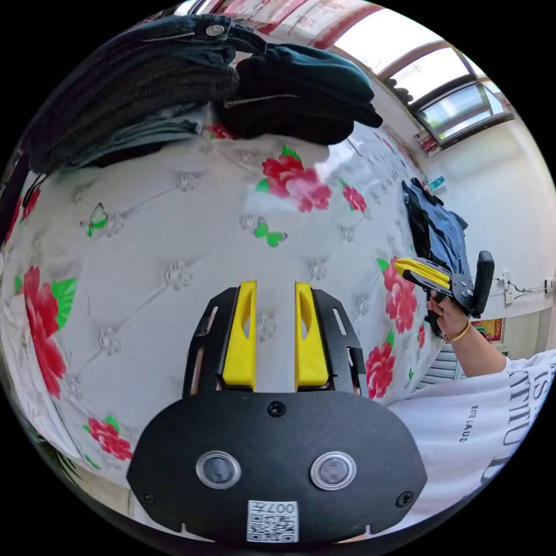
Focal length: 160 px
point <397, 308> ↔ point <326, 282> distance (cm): 21.3
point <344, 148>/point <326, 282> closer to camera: point <326, 282>
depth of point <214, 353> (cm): 6.9
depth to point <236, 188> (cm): 19.3
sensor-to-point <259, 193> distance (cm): 20.7
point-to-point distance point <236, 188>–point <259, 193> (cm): 3.3
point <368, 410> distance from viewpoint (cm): 4.3
